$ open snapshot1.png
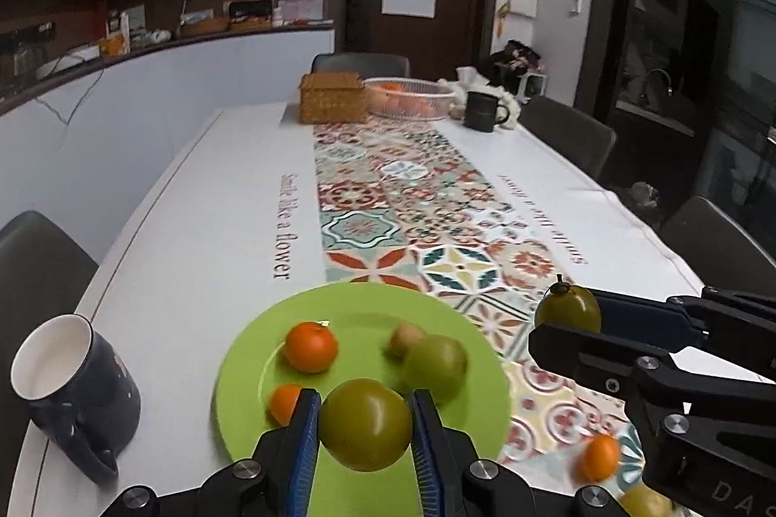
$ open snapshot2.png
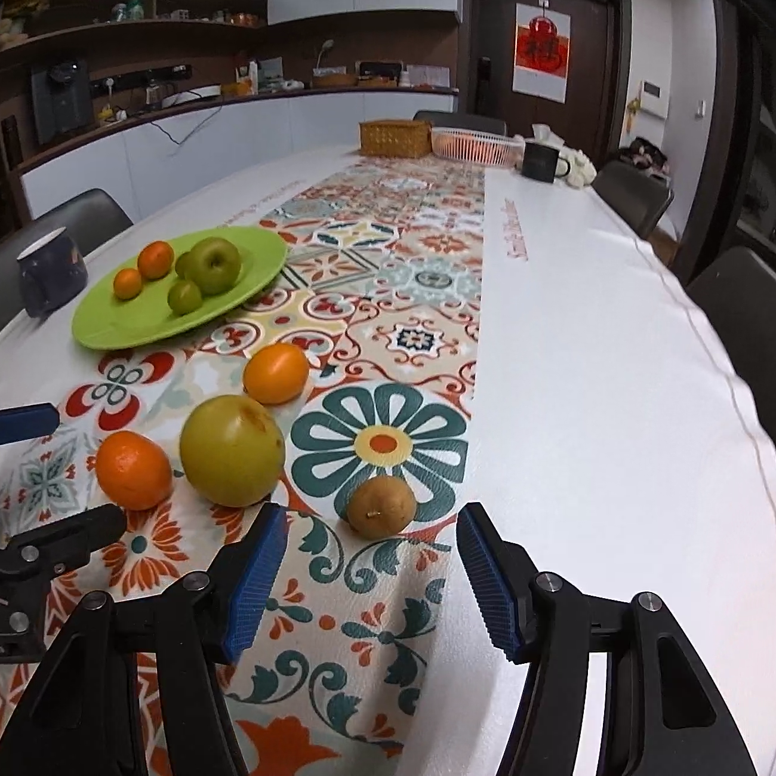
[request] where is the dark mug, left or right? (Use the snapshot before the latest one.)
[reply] Left.
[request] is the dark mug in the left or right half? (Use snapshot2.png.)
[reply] Right.
